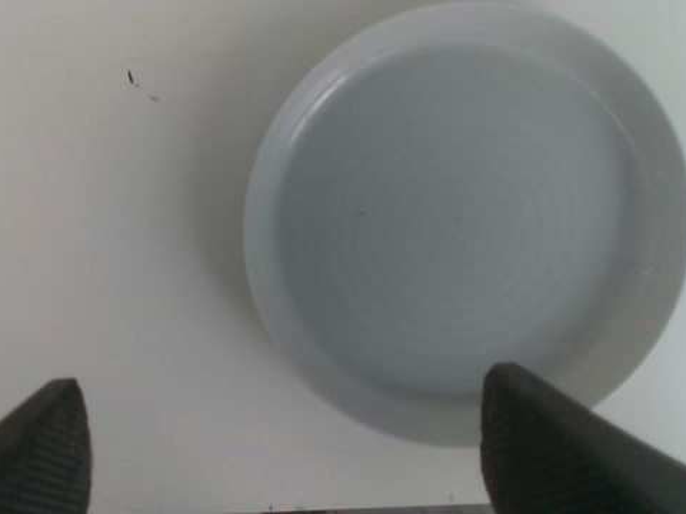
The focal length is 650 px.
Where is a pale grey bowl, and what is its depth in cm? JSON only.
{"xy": [469, 214], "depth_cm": 27.2}
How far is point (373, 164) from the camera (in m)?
0.270
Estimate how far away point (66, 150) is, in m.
0.276
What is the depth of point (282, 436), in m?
0.286
